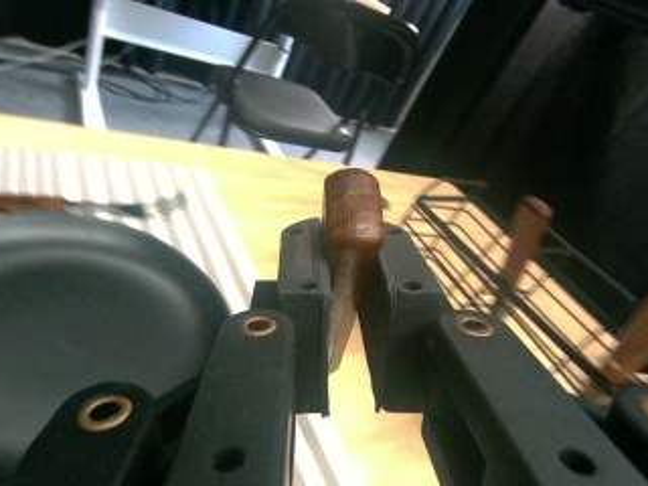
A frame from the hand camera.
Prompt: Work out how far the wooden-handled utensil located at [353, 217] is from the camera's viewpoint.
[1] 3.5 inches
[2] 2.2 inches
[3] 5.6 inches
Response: [1]

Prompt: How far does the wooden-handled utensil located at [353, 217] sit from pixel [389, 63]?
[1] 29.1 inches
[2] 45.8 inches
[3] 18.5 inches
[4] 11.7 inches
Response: [2]

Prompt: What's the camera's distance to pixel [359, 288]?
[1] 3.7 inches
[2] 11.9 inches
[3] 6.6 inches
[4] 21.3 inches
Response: [1]

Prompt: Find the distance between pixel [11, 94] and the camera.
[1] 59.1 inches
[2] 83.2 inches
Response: [1]

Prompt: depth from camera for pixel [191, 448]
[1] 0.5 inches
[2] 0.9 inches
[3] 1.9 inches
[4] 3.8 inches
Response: [3]

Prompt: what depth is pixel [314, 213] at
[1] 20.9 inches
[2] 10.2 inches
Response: [1]

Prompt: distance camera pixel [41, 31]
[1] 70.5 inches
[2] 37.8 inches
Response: [1]

